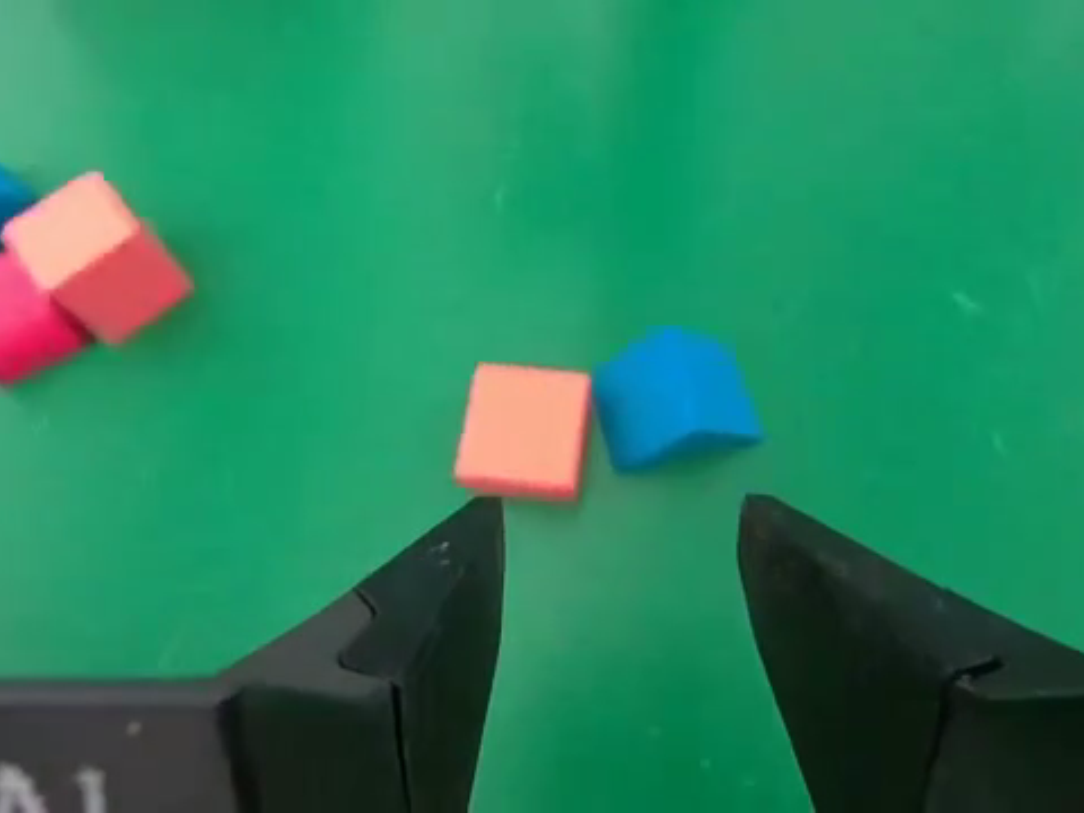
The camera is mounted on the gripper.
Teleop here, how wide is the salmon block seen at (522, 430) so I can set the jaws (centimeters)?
3.1 cm
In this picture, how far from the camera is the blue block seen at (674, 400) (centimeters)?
17.8 cm
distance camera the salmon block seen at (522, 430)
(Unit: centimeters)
18.1 cm
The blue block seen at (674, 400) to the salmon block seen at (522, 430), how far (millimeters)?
38 mm
